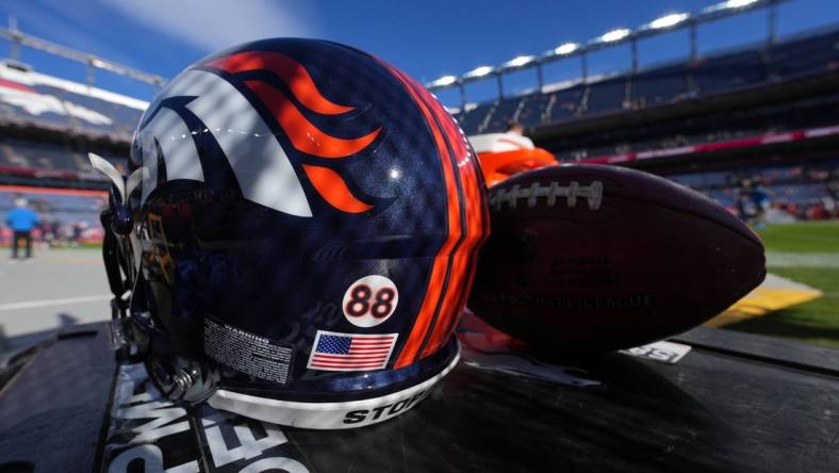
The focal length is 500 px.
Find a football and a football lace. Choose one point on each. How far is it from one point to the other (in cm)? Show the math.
Football: at (609, 259), depth: about 38.6 cm
Football lace: at (548, 194), depth: about 40.9 cm
Difference in the image plane: about 6.6 cm
Depth difference = 40.9 - 38.6 = 2.3 cm
Total distance = sqrt(difference in the image plane^2 + depth difference^2) = sqrt(6.6^2 + 2.3^2) = 7.0 cm
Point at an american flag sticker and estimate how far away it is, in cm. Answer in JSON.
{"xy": [350, 351], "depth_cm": 30.9}
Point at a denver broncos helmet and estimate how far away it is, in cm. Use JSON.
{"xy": [295, 234], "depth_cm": 28.8}
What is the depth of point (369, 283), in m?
0.30
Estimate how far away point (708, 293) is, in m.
0.38
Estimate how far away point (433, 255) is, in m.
0.32
